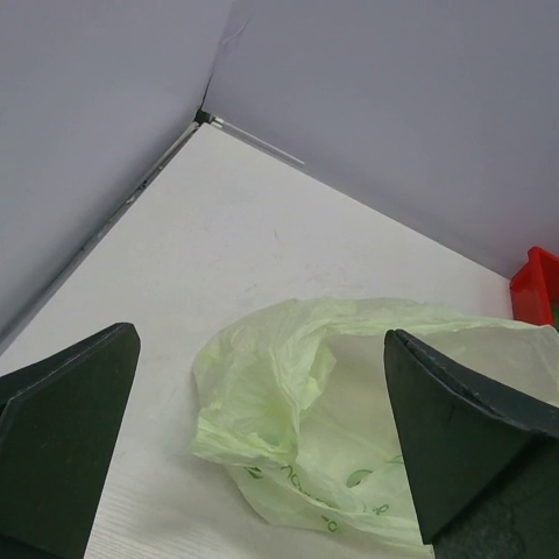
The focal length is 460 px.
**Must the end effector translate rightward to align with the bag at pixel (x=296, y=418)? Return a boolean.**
True

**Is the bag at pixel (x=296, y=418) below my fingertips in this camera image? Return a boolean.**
True.

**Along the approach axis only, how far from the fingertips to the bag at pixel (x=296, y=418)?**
5.6 cm.

